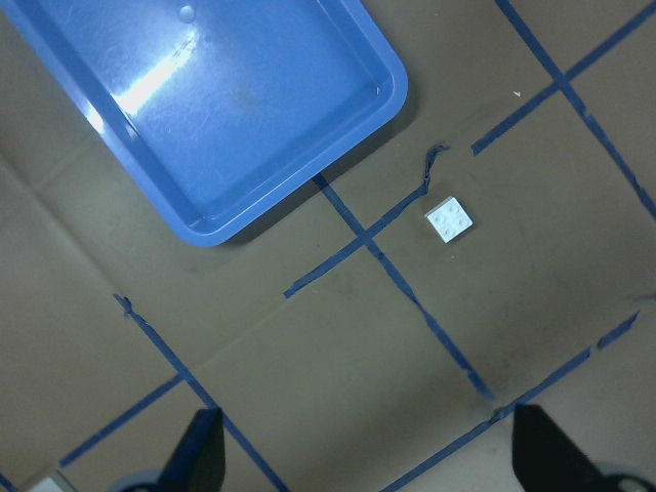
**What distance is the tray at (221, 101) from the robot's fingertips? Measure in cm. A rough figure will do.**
The gap is 38cm.

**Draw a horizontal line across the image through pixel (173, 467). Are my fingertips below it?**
No.

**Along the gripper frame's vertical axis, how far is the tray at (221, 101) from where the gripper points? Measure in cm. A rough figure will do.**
You'd move 16cm up.

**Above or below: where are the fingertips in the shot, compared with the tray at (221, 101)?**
The fingertips appear below the tray at (221, 101) in the shot.

